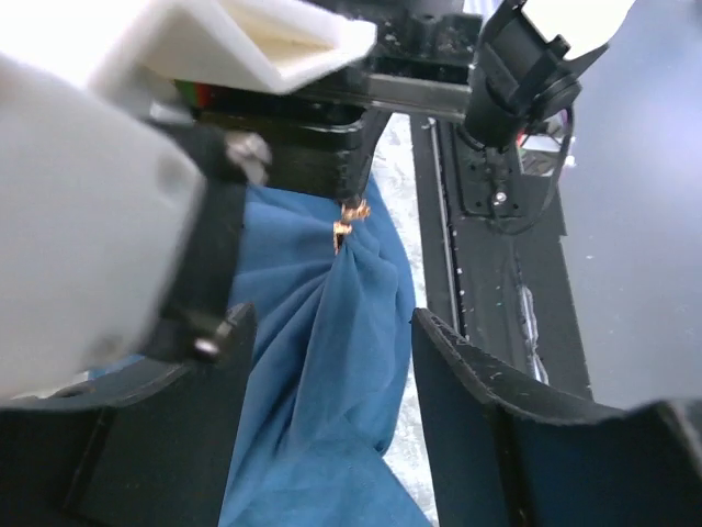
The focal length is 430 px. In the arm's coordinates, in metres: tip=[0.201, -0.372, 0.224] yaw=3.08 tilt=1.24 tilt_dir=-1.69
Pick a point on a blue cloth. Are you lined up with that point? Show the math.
Blue cloth: pixel (327, 379)
Where the gripper would land if it went straight down: (316, 344)
Error right in the image: about 0.007 m
Error up in the image: about -0.015 m
Image right, in the arm's axes = (cos(yaw), sin(yaw)) = (cos(3.08), sin(3.08)) = (-0.998, 0.062)
Image up, in the arm's axes = (-sin(yaw), cos(yaw)) = (-0.062, -0.998)
Move = error right * image right + error up * image up = 0.007 * (-0.998, 0.062) + (-0.015) * (-0.062, -0.998) = (-0.006, 0.015) m
New position = tip + move = (0.201, -0.372) + (-0.006, 0.015) = (0.195, -0.357) m
Length of the move = sqrt((-0.006)^2 + 0.015^2) = 0.016 m
Lined up (within 0.02 m)? 0.016 < 0.02, so yes
